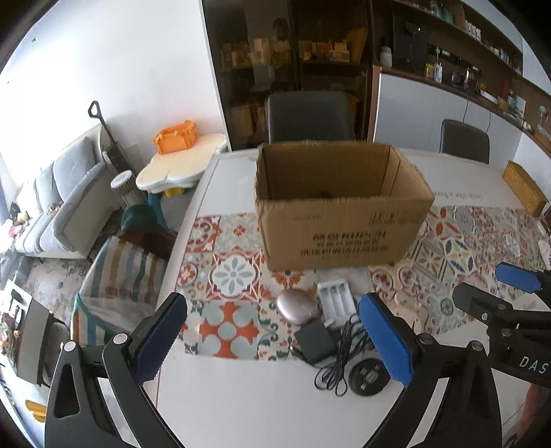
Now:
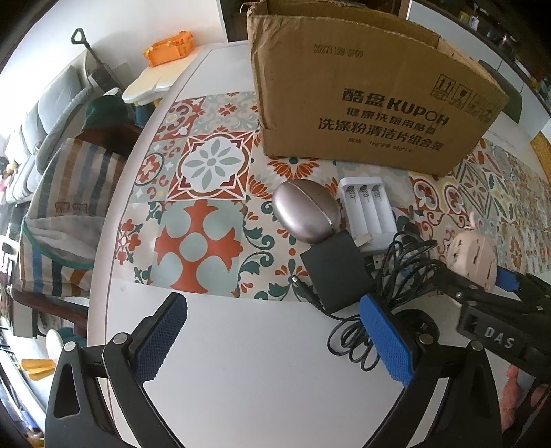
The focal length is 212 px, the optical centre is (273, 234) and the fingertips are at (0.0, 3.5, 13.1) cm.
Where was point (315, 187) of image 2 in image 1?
[301, 293]
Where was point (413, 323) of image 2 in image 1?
[366, 366]
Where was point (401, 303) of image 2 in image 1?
[354, 355]
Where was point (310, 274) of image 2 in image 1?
[300, 343]
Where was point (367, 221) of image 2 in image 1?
[335, 308]
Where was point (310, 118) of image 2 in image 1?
[295, 250]
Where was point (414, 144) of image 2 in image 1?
[366, 251]
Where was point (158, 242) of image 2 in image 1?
[201, 327]
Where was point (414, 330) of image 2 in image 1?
[366, 370]
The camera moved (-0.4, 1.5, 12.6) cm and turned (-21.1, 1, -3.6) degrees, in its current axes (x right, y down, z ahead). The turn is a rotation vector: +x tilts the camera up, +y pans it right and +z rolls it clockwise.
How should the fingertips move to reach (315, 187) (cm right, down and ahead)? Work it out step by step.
Same point in image 1: (301, 293)
Lens distortion: too large to triangulate
Depth by eye ≈ 17.4 cm
Right of the camera ≈ 3.5 cm
Down from the camera ≈ -4.0 cm
Offset = (right, down, depth) − fingertips = (3.5, -4.0, 17.4) − (0.0, 3.5, 13.1) = (3.5, -7.5, 4.3) cm
If I closed now, would that point be between the fingertips? no
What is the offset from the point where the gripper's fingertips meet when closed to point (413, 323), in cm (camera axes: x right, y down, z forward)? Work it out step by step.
Same point in image 1: (366, 366)
Lens distortion: too large to triangulate
Depth by eye ≈ 13.1 cm
Right of the camera ≈ 11.1 cm
Down from the camera ≈ 7.1 cm
Offset = (right, down, depth) − fingertips = (11.1, 7.1, 13.1) − (0.0, 3.5, 13.1) = (11.1, 3.6, 0.0) cm
If I closed now, would that point be between the fingertips? no
